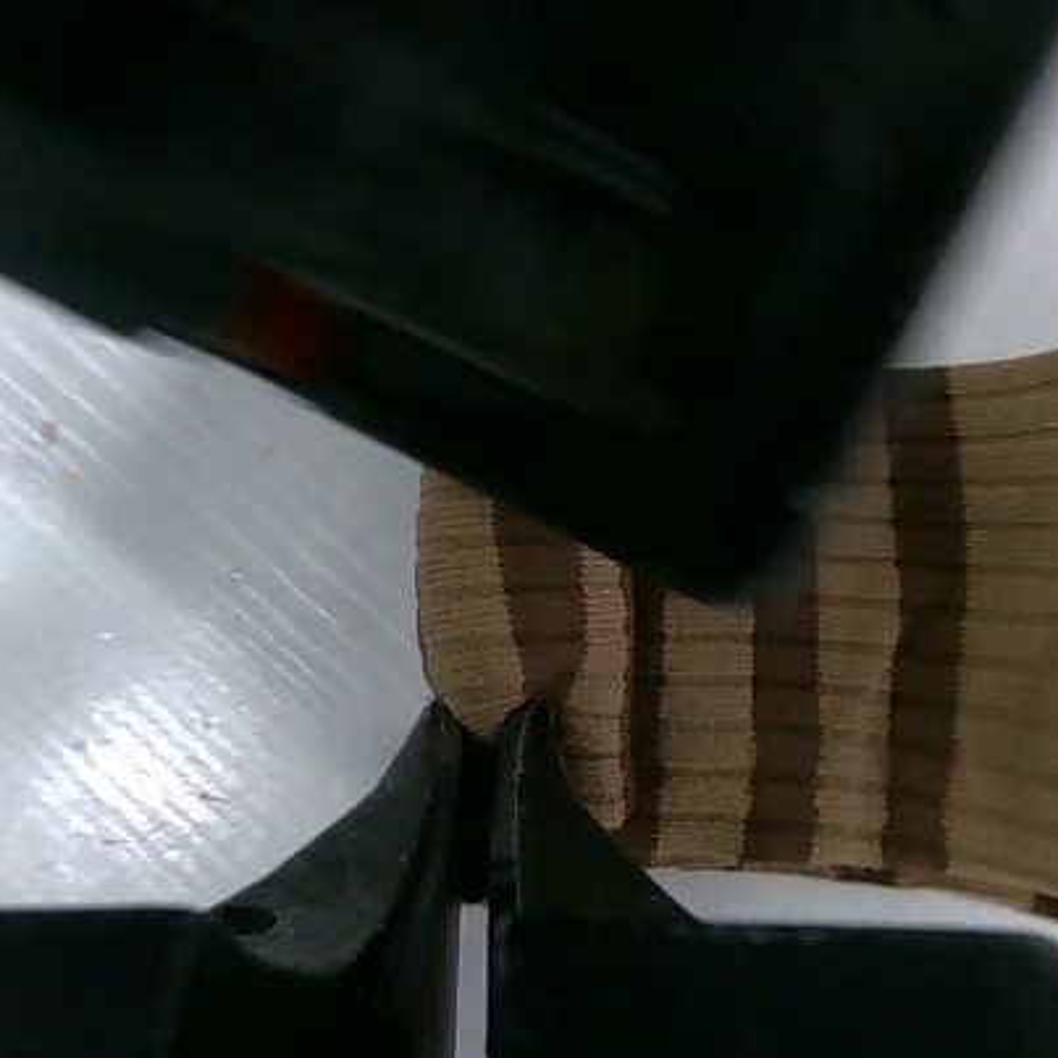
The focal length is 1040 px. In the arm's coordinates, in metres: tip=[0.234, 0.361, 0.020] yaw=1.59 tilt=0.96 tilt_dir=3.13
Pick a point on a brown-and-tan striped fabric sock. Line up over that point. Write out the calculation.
Brown-and-tan striped fabric sock: pixel (1043, 689)
Spot straight below the gripper: (488, 728)
Offset right in the image ≈ 0.083 m
Offset up in the image ≈ 0.006 m
Image right, in the arm's axes = (cos(yaw), sin(yaw)) = (cos(1.59), sin(1.59)) = (-0.019, 1.000)
Image up, in the arm's axes = (-sin(yaw), cos(yaw)) = (-1.000, -0.019)
Move = offset right × image right + offset up × image up = 0.083 × (-0.019, 1.000) + 0.006 × (-1.000, -0.019) = (-0.008, 0.083) m
New position = tip + move = (0.234, 0.361) + (-0.008, 0.083) = (0.226, 0.444) m
Length of the move = √((-0.008)² + 0.083²) = 0.083 m
Lined up already (within 0.02 m)? 0.083 ≥ 0.02, so no
